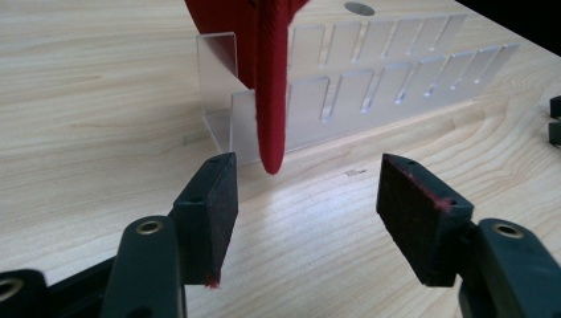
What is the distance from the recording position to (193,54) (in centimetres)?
29.0

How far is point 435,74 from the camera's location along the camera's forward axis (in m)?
0.242

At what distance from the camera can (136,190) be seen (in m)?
0.183

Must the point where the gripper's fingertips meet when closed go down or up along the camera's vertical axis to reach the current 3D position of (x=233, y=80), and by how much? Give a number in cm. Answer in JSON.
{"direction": "up", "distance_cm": 6.9}

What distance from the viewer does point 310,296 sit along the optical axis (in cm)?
15.9

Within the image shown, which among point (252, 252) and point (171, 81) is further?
point (171, 81)

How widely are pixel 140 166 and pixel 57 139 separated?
6.3 centimetres

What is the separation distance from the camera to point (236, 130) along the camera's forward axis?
177 mm

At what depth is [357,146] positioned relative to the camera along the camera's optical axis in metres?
0.242

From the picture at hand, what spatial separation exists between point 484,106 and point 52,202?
40.1 centimetres

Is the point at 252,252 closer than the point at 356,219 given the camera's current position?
Yes

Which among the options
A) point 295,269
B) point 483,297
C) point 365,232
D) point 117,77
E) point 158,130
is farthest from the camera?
point 117,77

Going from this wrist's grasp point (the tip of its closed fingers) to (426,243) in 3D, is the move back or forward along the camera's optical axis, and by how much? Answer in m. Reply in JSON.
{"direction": "back", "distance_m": 0.038}

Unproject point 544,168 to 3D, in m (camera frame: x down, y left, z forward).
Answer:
(0.008, -0.243, 0.262)

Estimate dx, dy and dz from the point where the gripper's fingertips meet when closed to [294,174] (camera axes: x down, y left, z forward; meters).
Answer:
(0.005, 0.000, 0.100)

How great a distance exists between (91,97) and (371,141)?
9.25 inches

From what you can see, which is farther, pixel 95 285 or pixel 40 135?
pixel 40 135

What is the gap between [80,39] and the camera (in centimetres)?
27.8

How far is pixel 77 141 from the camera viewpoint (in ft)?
0.655

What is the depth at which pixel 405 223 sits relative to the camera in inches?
3.31

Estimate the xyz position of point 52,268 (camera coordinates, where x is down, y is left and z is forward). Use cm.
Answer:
(5.6, 11.9, 14.7)

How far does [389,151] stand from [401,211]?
0.550ft

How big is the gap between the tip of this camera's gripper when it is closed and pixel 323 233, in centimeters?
8.6

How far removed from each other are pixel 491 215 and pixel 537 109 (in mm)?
207

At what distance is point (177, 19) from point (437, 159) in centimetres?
31.8

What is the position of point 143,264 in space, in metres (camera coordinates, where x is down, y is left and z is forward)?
(0.020, 0.027, 0.056)

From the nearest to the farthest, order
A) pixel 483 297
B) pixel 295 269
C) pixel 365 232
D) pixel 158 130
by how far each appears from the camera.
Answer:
pixel 483 297
pixel 295 269
pixel 365 232
pixel 158 130
